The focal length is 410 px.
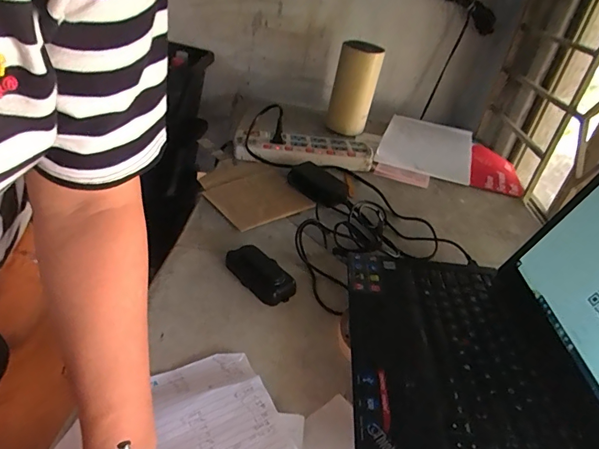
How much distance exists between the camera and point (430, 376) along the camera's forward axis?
403 mm

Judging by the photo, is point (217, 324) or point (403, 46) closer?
point (217, 324)

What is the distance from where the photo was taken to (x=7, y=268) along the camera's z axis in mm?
419

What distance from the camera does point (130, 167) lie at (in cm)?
31.5

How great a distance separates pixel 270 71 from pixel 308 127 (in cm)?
24.8

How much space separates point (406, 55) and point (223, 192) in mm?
642

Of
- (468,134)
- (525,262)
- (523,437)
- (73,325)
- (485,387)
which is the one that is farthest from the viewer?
(468,134)

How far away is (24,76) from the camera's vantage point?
198 mm

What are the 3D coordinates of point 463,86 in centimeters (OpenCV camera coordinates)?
(42.8, -36.1, 107.5)

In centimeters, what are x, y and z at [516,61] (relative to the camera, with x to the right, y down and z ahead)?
(46.7, -35.2, 88.7)

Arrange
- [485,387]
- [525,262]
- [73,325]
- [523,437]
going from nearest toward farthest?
[73,325] → [523,437] → [485,387] → [525,262]

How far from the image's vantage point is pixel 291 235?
2.062 feet

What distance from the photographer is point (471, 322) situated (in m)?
0.471

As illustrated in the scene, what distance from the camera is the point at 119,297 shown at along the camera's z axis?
317 millimetres

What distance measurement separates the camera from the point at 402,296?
19.61 inches

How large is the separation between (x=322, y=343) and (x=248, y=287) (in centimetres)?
12.6

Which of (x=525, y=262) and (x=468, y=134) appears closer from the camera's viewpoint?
(x=525, y=262)

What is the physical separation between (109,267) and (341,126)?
696mm

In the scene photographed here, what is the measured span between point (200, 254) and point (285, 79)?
70.5cm

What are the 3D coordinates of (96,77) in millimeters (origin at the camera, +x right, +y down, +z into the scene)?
(-119, -86, 240)

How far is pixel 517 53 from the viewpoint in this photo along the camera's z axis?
0.883m

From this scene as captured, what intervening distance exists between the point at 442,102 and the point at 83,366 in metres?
1.109

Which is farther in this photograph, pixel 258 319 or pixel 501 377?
pixel 258 319
